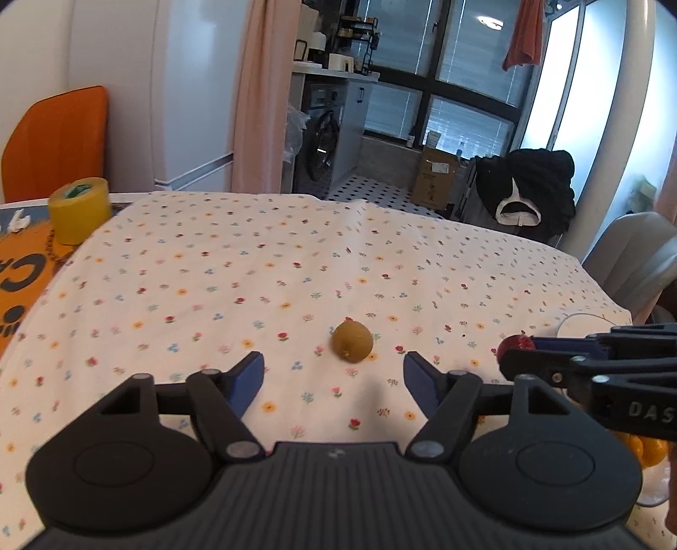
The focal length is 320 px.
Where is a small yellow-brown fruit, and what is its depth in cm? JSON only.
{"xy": [351, 339], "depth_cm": 20.1}
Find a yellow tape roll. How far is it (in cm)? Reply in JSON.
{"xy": [78, 207], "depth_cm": 24.2}
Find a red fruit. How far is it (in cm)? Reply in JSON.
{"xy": [520, 342], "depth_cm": 15.4}
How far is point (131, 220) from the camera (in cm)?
28.9
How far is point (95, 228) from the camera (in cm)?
26.8
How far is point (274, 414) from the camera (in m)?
0.168
